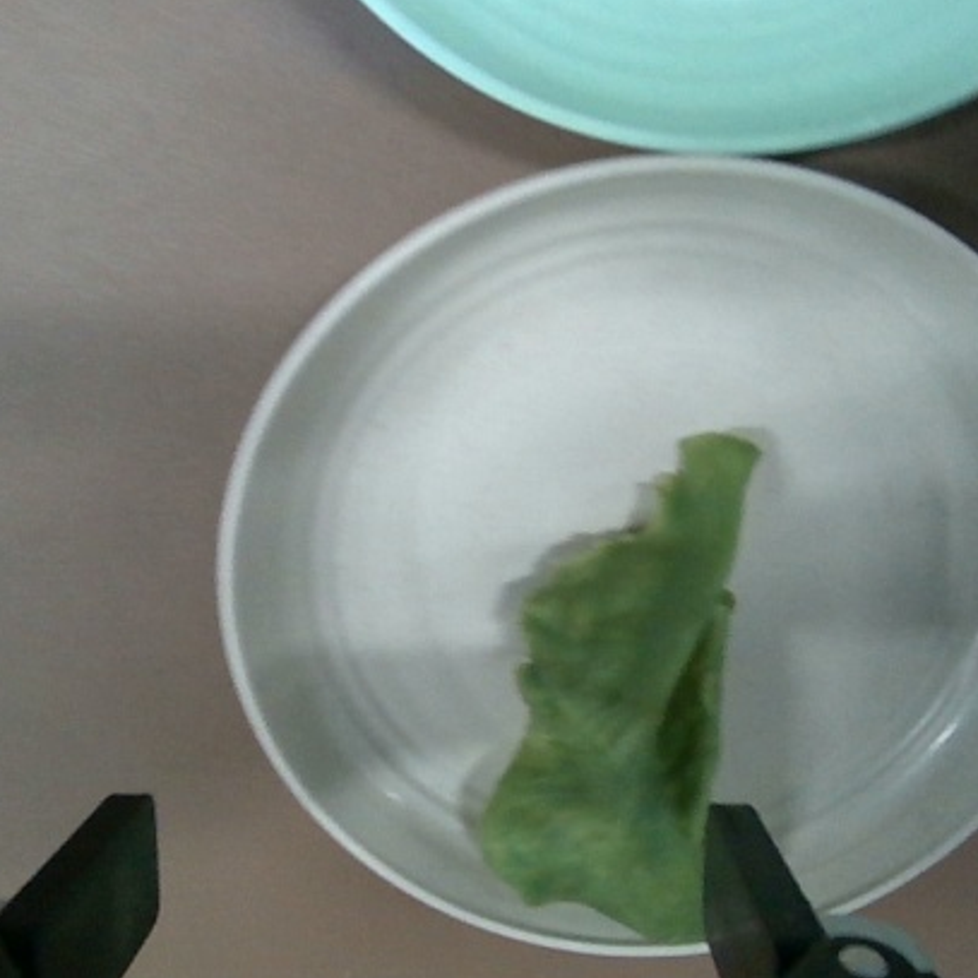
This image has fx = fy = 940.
Lateral alignment with the lettuce at (628, 702): which direction should the gripper move?
Answer:
right
In this photo, is the gripper on the left or the right side of the green plate at (750, 6)?
Answer:
left
Would a 20 mm advance along the gripper axis move the fingertips beyond the level of the green plate at (750, 6)? Answer yes or no.
Answer:
no
For the lettuce at (628, 702) to reach the green plate at (750, 6), which vertical direction in the image does it need to move?
Answer:
up
